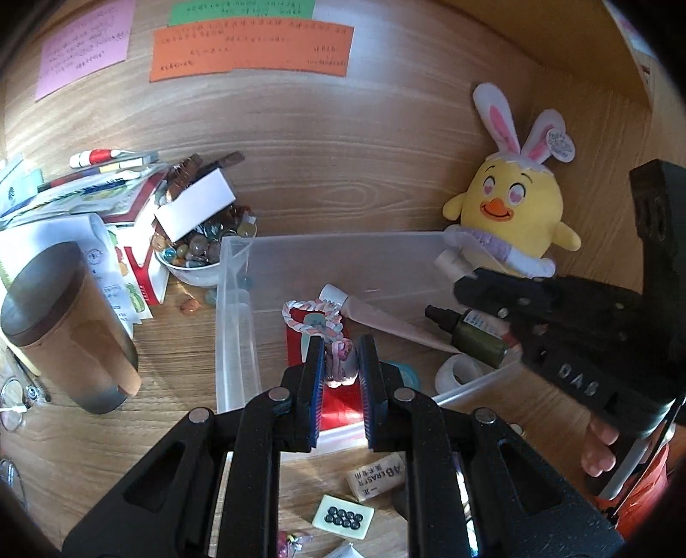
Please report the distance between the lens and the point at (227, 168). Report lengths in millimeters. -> 248
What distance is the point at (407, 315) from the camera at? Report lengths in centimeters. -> 26.3
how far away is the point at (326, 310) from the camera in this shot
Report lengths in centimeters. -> 14.4
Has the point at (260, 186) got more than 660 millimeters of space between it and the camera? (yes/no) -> no
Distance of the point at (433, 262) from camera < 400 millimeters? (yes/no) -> yes
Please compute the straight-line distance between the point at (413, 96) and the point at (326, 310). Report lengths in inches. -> 10.8
